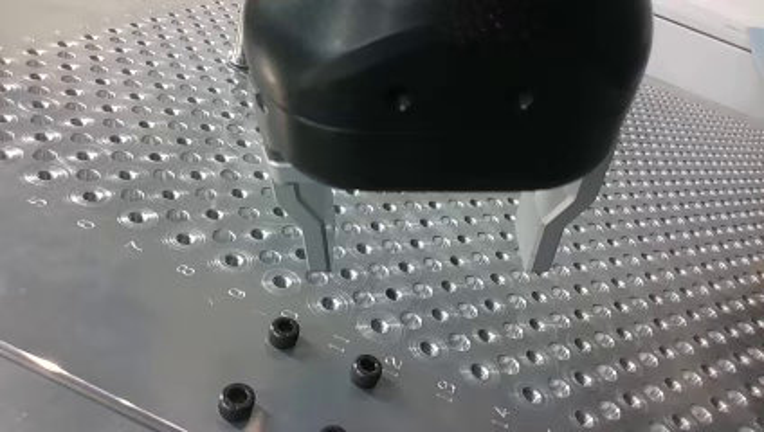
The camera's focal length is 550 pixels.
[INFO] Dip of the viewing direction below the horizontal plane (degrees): 32
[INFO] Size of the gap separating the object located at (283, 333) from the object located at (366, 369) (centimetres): 2.0
